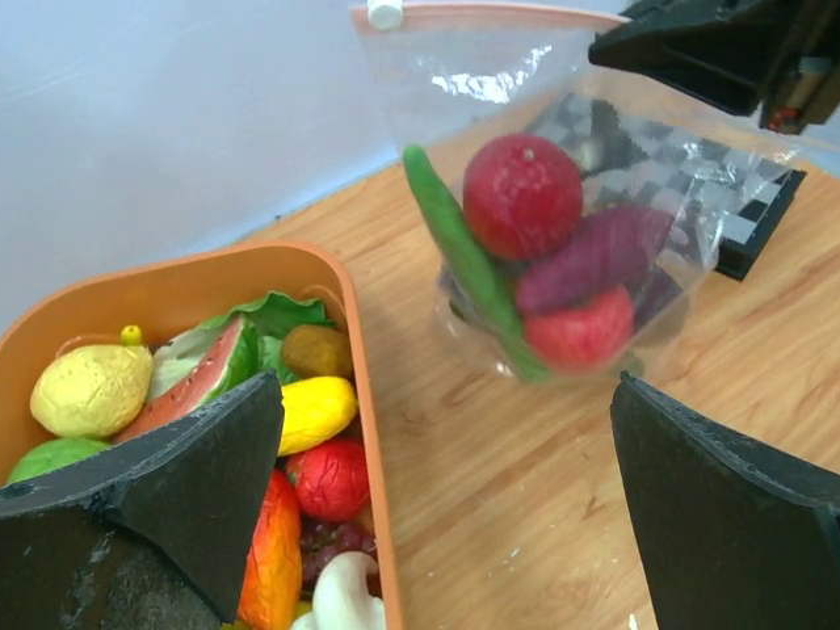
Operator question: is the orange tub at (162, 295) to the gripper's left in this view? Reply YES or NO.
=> YES
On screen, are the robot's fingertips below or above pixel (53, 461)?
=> Above.
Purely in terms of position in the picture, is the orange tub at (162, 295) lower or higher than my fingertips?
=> Higher.
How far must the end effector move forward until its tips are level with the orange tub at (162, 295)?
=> 23.1 cm forward.
